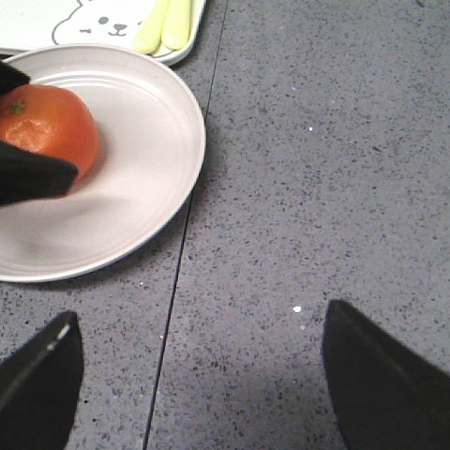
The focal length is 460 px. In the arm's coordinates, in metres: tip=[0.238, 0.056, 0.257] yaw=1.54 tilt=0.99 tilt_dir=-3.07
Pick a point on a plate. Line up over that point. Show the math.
Plate: at (146, 112)
Going straight down, the gripper lands at: (253, 437)
Error right in the picture ≈ -0.058 m
Error up in the picture ≈ 0.223 m
Picture right, in the arm's axes = (cos(yaw), sin(yaw)) = (cos(1.54), sin(1.54)) = (0.031, 1.000)
Picture up, in the arm's axes = (-sin(yaw), cos(yaw)) = (-1.000, 0.031)
Move = error right · picture right + error up · picture up = -0.058 · (0.031, 1.000) + 0.223 · (-1.000, 0.031) = (-0.225, -0.051) m
Target = tip + move = (0.238, 0.056) + (-0.225, -0.051) = (0.013, 0.005) m
Length of the move = √((-0.225)² + (-0.051)²) = 0.231 m
Lined up already (within 0.02 m)? 0.231 ≥ 0.02, so no
